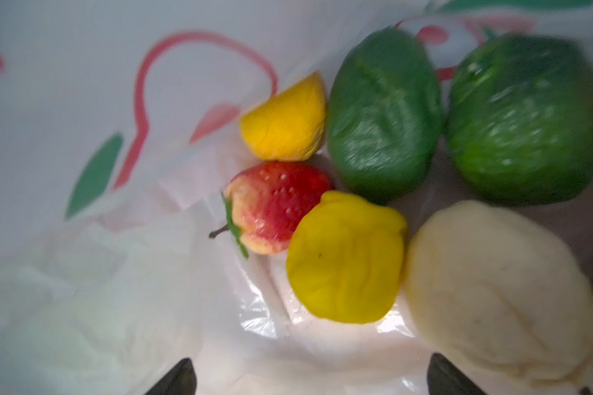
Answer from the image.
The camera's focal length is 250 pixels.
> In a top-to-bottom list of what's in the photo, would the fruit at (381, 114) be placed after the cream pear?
No.
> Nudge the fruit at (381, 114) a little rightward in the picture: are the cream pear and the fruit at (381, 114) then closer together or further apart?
Closer together.
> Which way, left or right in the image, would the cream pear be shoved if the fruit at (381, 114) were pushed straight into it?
Right.
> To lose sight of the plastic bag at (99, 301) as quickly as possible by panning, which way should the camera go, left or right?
Right.
